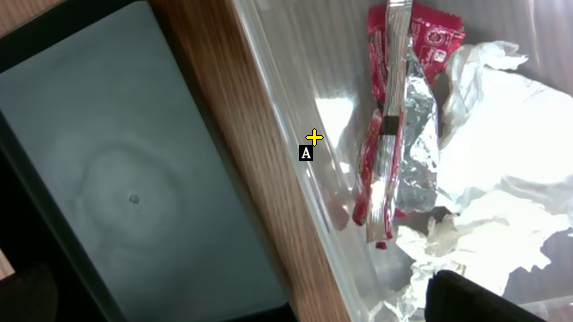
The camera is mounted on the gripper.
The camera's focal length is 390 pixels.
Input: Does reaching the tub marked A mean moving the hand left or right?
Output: Pretty sure it's right.
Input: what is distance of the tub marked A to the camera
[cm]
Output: 26.3 centimeters.
